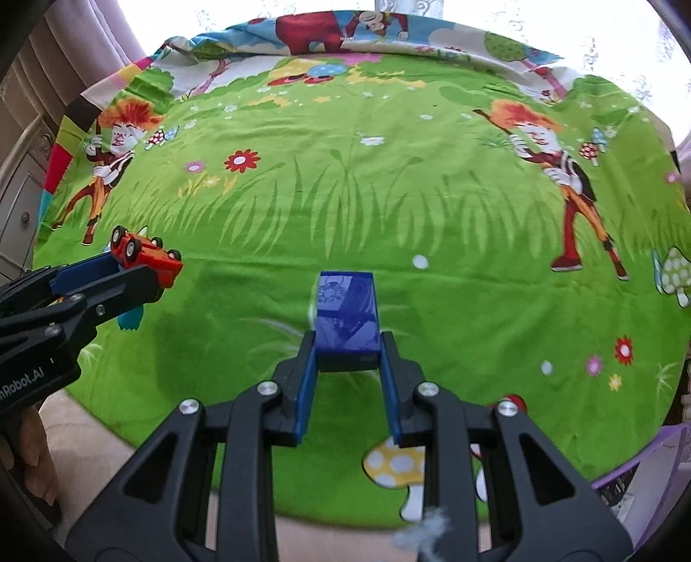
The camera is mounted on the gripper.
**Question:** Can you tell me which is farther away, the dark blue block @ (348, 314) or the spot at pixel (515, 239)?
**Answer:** The spot at pixel (515, 239).

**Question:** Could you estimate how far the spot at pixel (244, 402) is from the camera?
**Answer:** 2.8 in.

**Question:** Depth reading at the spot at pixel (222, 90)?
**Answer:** 12.2 in.

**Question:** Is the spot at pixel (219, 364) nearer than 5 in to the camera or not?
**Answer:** Nope.

